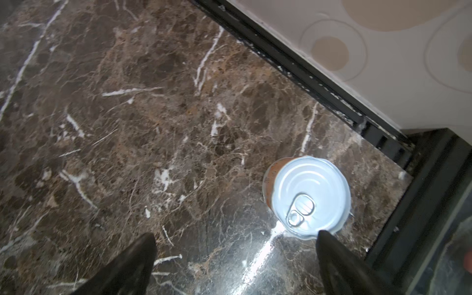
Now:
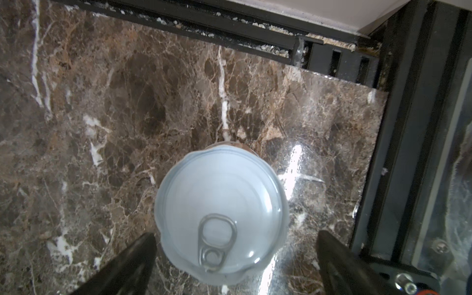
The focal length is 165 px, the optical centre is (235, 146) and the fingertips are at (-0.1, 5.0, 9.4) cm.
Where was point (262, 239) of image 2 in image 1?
[328, 221]
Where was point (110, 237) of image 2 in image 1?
[198, 186]
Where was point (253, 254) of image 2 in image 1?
[319, 228]
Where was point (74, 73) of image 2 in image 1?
[224, 77]
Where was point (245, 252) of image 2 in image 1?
[315, 224]
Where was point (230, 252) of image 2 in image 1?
[307, 220]
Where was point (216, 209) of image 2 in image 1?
[309, 191]
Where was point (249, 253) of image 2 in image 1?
[317, 226]
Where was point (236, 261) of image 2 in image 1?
[308, 227]
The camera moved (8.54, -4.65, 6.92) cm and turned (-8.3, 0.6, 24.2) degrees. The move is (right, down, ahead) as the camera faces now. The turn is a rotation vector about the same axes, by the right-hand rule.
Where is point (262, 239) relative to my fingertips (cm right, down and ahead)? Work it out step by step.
In image 1: (328, 221)
Lens distortion: small
With the camera's turn undone = (328, 221) rotated by (8.3, -0.6, -24.2) degrees = (339, 153)
Parallax in y = 153 - 239 = -86 px
Pixels from centre = 153 - 146 = 7 px
Depth = (focal length · move down - pixels from centre · move ahead) / parallax = (165 · (-4.65) - 7 · 6.92) / (-86) = (-767.25 - 48.44) / (-86) = -815.69 / (-86) = 9.5 cm
Right of the camera ≈ 1.5 cm
Down from the camera ≈ 5.0 cm
Offset = (right, down, depth) - fingertips = (1.5, 5.0, 9.5) - (-0.1, 5.0, 9.4) = (1.6, 0.0, 0.1) cm
If I closed now, would that point be between the fingertips? yes
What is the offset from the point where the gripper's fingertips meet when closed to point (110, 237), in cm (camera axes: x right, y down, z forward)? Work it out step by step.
In image 1: (198, 186)
Lens distortion: small
With the camera's turn undone = (198, 186) rotated by (8.3, -0.6, -24.2) degrees = (212, 174)
Parallax in x = 212 - 110 = 102 px
Pixels from centre = 212 - 235 = -23 px
Depth = (focal length · move right - pixels from centre · move ahead) / parallax = (165 · 8.54 - (-23) · 6.92) / 102 = (1409.1 - (-159.16)) / 102 = 1568.26 / 102 = 15.4 cm
Right of the camera ≈ -11.7 cm
Down from the camera ≈ 8.0 cm
Offset = (right, down, depth) - fingertips = (-11.7, 8.0, 15.4) - (-0.1, 5.0, 9.4) = (-11.6, 3.0, 6.0) cm
If I closed now, would that point be between the fingertips? no
